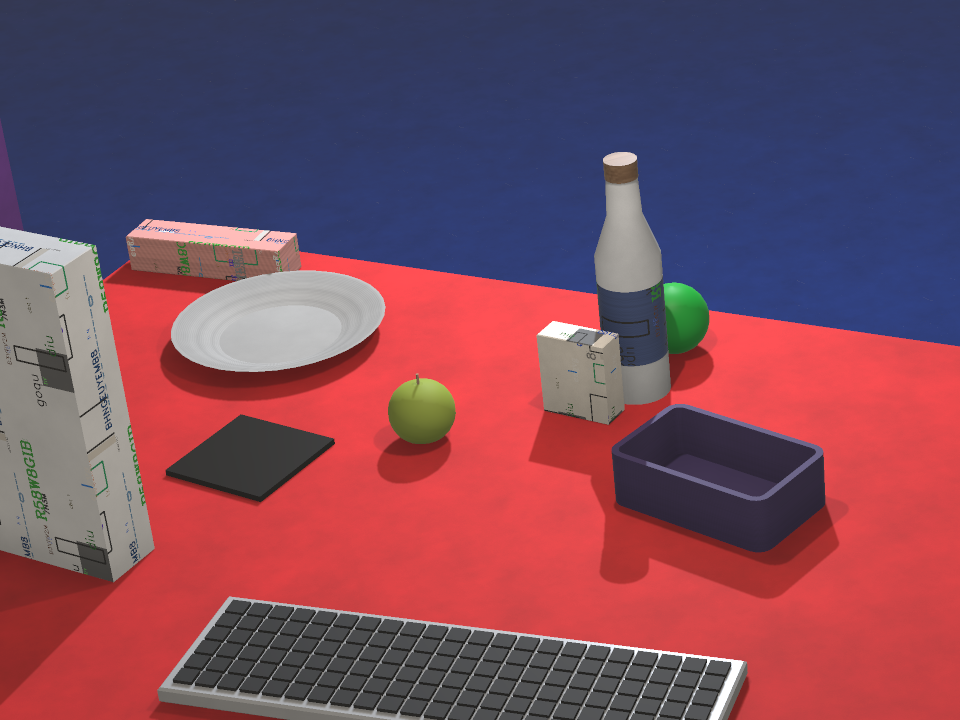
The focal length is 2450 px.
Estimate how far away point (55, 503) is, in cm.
204.3
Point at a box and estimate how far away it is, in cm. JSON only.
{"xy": [581, 372], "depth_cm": 218.6}
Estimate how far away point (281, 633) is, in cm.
193.1
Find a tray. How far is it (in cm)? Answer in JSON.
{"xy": [719, 477], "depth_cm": 209.5}
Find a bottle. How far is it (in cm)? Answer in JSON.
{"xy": [632, 285], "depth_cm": 216.8}
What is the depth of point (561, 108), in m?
4.493
